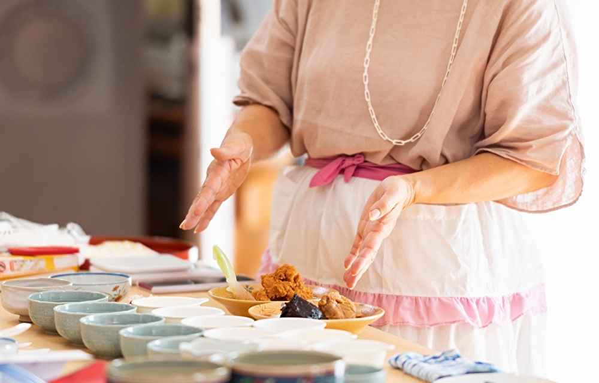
(1) Along its longest axis, how long is the ceramic bowl at (330, 323)? Tell me briefly.
Solution: 21 centimetres or so.
(2) What would the gray ceramic bowl at (109, 330) measure tip to tip? Tell me briefly.
Solution: Somewhere around 12 centimetres.
(3) So how long's the white ceramic bowl at (357, 351)? Tell me briefly.
Solution: Somewhere around 10 centimetres.
(4) Find the distance between the teal ceramic bowl at (150, 334) and the camera. Answer in a sentence.
Solution: The depth is 178 centimetres.
